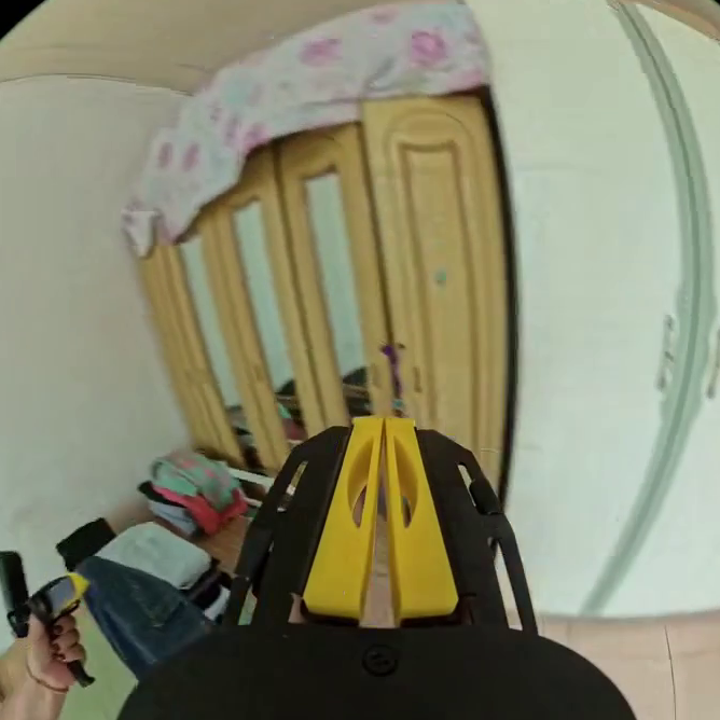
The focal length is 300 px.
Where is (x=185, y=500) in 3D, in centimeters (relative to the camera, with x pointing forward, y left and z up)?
(124.8, 88.3, -65.0)

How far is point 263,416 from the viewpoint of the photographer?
1400 millimetres

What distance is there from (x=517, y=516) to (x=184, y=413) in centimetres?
193.1

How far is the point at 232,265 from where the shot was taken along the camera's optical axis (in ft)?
4.174

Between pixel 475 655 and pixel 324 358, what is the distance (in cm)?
115.7

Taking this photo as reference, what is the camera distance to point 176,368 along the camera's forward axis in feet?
5.360

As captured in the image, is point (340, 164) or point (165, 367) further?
point (165, 367)

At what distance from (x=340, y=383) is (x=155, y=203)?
4.536ft

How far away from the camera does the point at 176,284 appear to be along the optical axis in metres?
1.433

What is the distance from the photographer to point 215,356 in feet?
4.857

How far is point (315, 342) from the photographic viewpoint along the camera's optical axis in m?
1.181

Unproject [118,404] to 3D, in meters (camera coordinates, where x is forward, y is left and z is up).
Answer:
(1.413, 1.392, -0.180)

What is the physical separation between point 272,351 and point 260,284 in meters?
0.295

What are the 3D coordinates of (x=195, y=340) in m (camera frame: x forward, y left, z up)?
(1.482, 0.862, 0.134)

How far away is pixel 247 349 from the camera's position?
53.04 inches

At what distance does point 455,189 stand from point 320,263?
0.528 metres

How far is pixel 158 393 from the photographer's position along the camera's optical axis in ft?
5.370

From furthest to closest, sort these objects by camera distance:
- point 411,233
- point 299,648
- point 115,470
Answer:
point 115,470
point 411,233
point 299,648

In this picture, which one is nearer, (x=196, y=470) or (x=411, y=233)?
(x=411, y=233)

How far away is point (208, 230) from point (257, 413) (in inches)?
35.58

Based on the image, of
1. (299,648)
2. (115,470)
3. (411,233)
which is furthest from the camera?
(115,470)

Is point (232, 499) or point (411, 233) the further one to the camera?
point (232, 499)

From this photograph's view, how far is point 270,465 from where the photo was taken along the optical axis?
57.68 inches
